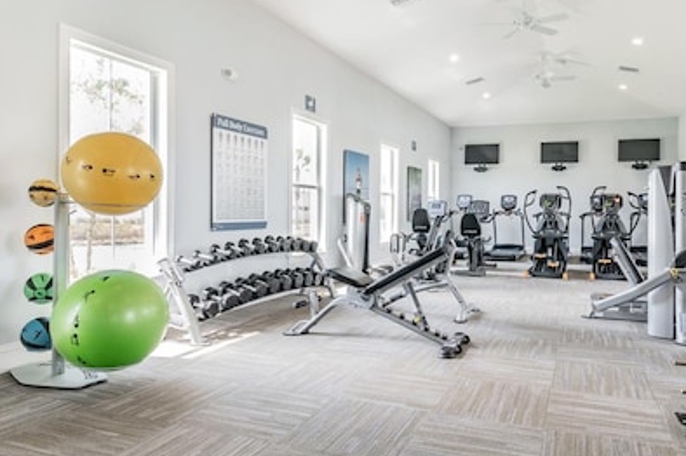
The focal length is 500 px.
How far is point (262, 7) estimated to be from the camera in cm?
587

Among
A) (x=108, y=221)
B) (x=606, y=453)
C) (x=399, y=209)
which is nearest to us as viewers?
(x=606, y=453)

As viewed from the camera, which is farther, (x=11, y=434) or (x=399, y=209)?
(x=399, y=209)

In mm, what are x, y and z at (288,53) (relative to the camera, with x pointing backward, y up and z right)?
(-6390, 2190, -639)

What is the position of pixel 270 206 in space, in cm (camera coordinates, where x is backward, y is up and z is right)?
(-623, 27, -82)

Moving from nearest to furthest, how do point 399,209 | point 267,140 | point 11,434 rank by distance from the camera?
1. point 11,434
2. point 267,140
3. point 399,209

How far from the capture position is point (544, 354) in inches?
146

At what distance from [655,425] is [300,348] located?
2550 mm

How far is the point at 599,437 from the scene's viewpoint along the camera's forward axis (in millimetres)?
2283

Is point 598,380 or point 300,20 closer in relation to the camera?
point 598,380

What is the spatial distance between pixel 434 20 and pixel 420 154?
15.2ft

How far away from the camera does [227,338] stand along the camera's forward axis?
14.5ft

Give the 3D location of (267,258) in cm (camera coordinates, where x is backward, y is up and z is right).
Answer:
(-606, -36, -84)

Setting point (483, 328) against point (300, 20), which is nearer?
point (483, 328)

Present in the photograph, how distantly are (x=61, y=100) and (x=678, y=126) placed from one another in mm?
11886

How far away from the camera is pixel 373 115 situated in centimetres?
879

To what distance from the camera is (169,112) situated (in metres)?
4.78

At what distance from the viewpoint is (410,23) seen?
6.63m

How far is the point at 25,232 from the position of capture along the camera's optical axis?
367cm

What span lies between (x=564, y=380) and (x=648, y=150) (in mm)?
9972

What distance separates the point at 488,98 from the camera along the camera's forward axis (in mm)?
11002

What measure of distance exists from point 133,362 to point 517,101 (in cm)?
1035

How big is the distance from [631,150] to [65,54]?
445 inches
